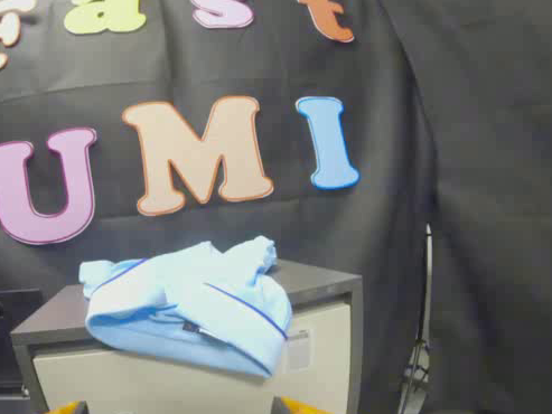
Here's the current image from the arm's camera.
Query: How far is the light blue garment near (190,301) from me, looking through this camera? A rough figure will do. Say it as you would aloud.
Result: Twenty-nine centimetres
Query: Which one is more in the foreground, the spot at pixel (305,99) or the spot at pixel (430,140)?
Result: The spot at pixel (305,99)
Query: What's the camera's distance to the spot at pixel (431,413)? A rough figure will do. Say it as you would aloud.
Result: One hundred fifteen centimetres
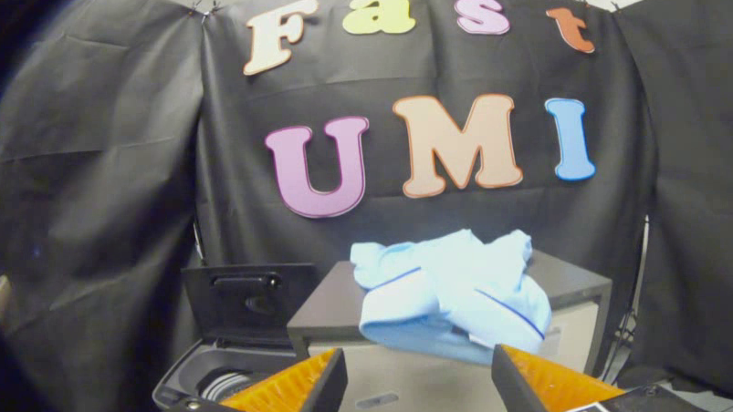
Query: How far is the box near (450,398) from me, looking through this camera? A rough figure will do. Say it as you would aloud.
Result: Twenty-seven centimetres
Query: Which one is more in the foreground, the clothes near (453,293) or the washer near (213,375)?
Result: The clothes
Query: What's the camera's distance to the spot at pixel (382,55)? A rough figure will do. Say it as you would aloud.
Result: Seventy-six centimetres
